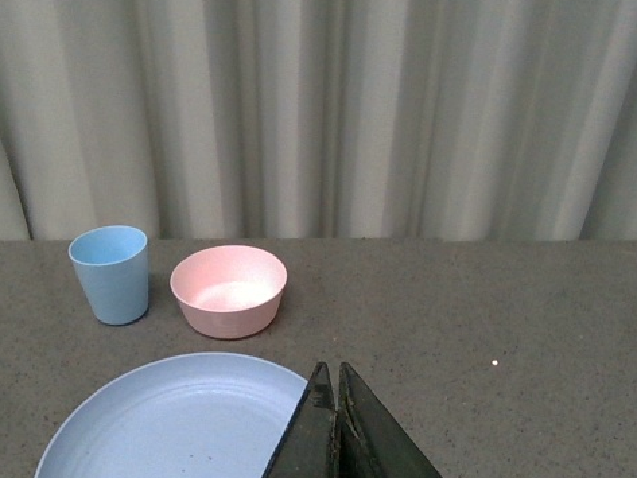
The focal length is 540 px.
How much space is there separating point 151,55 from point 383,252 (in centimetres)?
36.6

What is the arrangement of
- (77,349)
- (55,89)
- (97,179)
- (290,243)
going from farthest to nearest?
1. (290,243)
2. (97,179)
3. (55,89)
4. (77,349)

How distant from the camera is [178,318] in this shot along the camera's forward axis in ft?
1.799

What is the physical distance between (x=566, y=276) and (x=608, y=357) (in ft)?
0.474

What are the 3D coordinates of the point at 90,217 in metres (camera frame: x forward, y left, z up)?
(0.669, 0.293, 0.028)

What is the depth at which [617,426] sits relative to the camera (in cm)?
44.8

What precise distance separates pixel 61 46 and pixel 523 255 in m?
0.591

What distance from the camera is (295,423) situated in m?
0.080

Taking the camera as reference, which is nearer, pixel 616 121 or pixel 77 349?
pixel 77 349

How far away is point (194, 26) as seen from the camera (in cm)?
57.4

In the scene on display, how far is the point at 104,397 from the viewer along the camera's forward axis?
0.411 m

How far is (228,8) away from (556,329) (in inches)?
19.18

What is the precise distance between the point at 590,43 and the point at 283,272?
16.80 inches

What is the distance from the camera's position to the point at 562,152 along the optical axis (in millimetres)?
688

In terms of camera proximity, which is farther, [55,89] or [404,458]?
[55,89]

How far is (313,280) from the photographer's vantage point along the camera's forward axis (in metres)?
0.622

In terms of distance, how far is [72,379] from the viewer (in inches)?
18.38

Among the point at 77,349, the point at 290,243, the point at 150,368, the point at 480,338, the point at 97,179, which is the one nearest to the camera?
the point at 150,368

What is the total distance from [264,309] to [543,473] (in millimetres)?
265

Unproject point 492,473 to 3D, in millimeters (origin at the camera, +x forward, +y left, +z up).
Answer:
(401, -128, -174)

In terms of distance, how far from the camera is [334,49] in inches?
24.98

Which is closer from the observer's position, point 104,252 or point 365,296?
point 104,252

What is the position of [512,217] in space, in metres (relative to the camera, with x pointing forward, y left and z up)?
(0.747, -0.260, 0.028)
